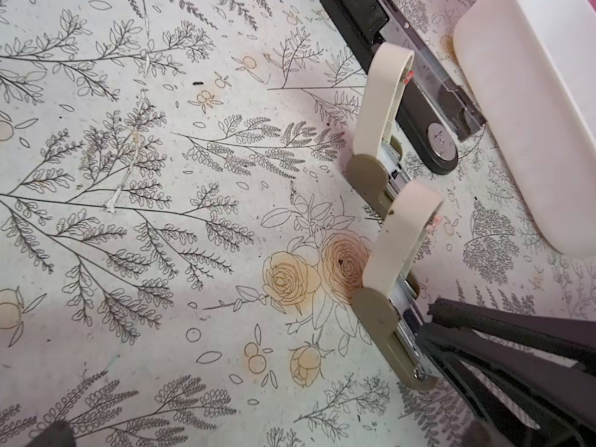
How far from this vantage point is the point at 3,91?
0.157 m

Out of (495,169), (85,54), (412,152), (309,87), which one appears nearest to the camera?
(85,54)

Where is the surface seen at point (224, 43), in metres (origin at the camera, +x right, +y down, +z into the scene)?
(-0.044, -0.099, 0.229)

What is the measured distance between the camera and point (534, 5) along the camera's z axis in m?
0.405

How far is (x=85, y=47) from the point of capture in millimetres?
182

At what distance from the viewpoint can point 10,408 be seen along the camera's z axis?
0.129m

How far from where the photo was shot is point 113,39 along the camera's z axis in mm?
192

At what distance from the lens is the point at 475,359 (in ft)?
0.577

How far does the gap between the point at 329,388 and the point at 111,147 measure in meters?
0.148

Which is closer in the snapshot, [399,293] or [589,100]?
[399,293]

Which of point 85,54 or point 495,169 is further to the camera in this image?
point 495,169

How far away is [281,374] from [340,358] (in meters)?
0.035

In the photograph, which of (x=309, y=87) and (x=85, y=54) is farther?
(x=309, y=87)

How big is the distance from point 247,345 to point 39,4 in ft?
0.583

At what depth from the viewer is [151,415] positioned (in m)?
0.152

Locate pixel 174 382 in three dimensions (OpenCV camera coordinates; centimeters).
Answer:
(-5.1, 6.0, 16.0)

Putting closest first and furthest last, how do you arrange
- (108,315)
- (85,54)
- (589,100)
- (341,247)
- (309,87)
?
(108,315)
(85,54)
(341,247)
(309,87)
(589,100)

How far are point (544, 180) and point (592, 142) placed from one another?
44 millimetres

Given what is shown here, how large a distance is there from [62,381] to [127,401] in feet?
0.081

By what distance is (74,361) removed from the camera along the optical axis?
143 millimetres

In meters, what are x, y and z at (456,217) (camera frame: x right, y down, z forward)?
(0.113, -0.004, 0.295)

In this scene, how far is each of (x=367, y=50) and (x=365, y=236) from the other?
131mm

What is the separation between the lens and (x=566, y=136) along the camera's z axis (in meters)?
0.305
